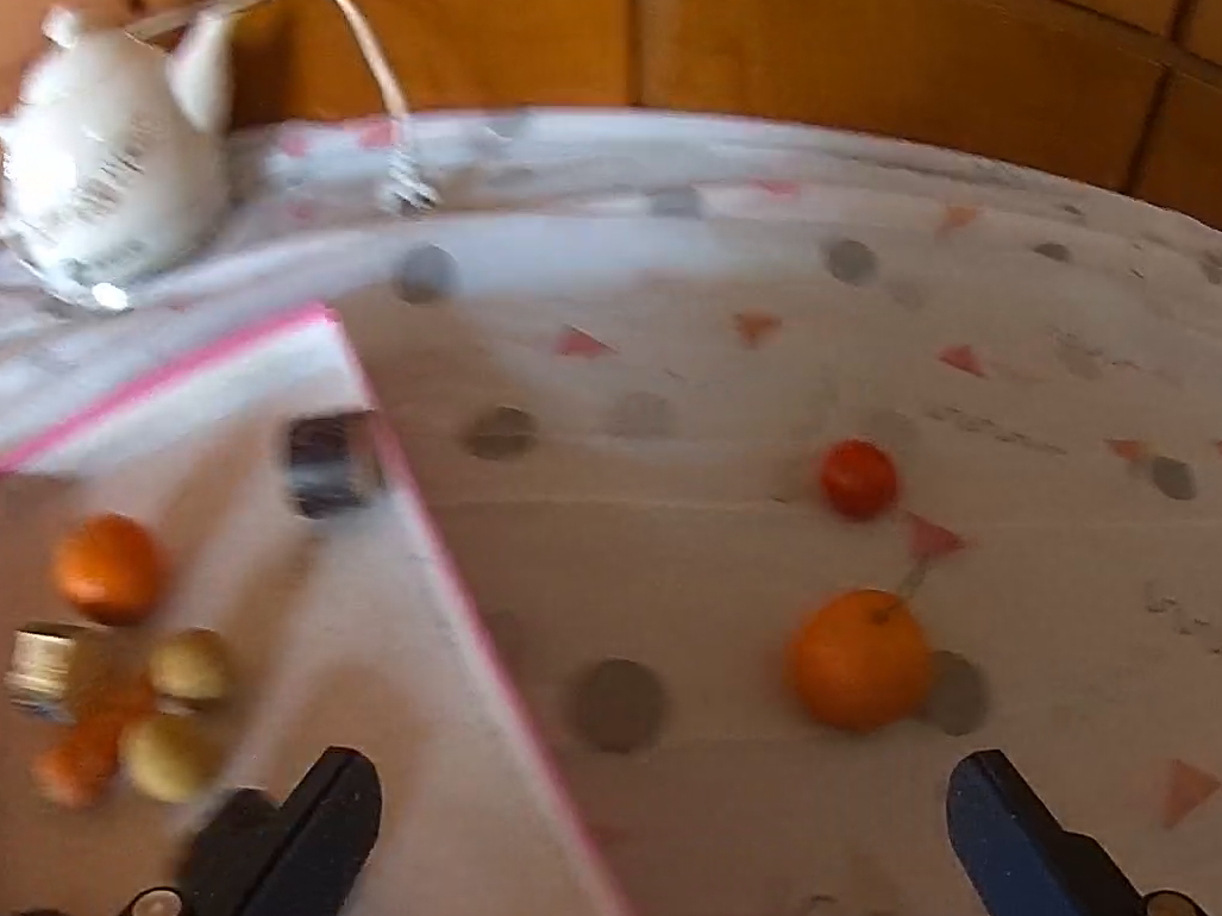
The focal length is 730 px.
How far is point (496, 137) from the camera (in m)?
0.42
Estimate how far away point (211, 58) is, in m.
0.31
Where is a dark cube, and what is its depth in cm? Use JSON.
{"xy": [330, 463], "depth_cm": 21.9}
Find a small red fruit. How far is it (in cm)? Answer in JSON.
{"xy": [859, 477], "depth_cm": 25.1}
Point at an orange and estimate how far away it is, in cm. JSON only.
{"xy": [859, 658], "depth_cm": 19.1}
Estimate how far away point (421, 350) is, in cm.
30.4
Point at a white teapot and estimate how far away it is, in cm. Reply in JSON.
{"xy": [98, 192], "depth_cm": 29.3}
